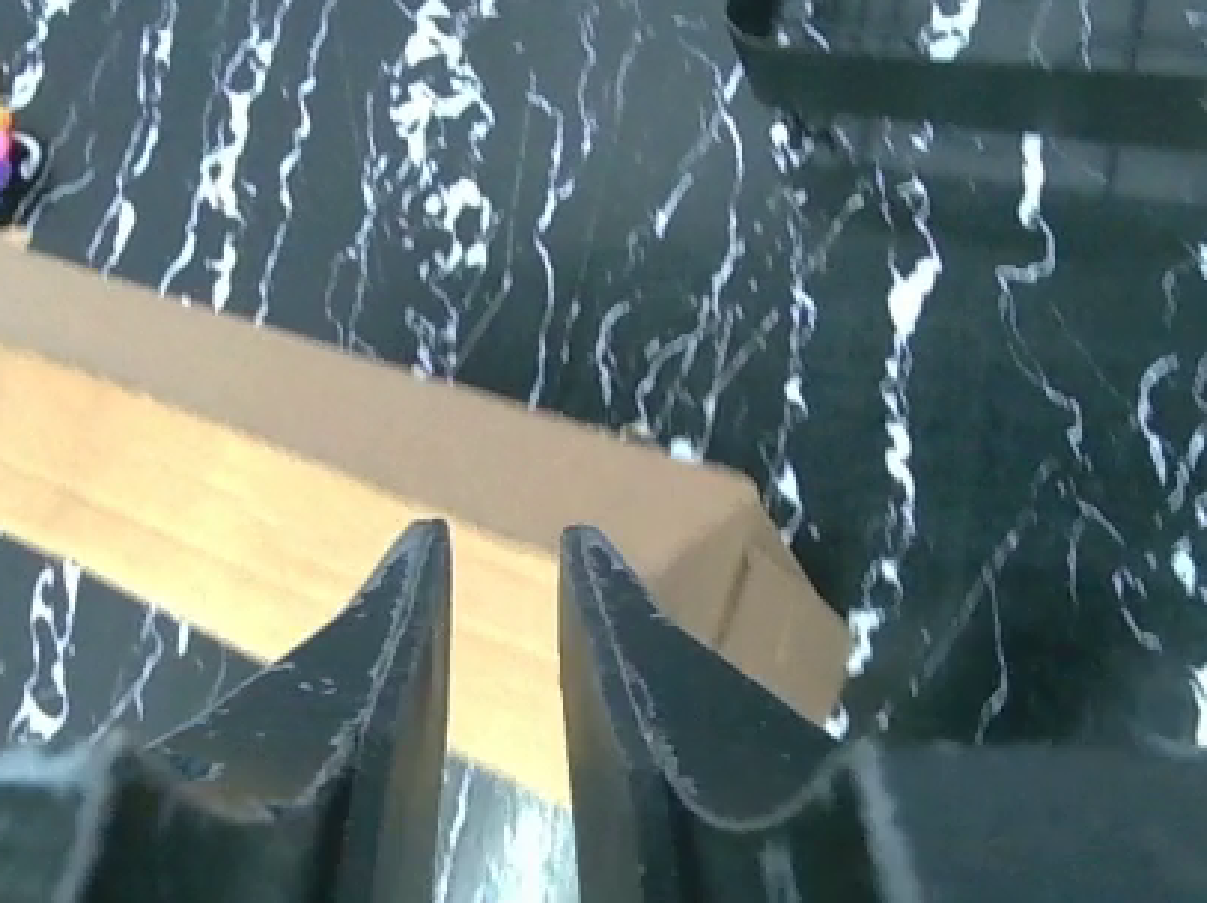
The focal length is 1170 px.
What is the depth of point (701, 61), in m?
0.47
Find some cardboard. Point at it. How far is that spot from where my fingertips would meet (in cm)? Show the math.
Where the fingertips would meet: at (501, 552), depth: about 14.9 cm
Cardboard: at (227, 469), depth: about 28.6 cm
Ahead = object depth - fingertip depth = 28.6 - 14.9 = 13.7 cm
Right of the fingertips: about -6.9 cm
Down from the fingertips: about -0.2 cm
Distance = sqrt(ahead^2 + right^2 + down^2) = sqrt(13.7^2 + (-6.9)^2 + (-0.2)^2) = 15.3 cm
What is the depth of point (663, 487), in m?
0.22
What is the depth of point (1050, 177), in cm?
40.9
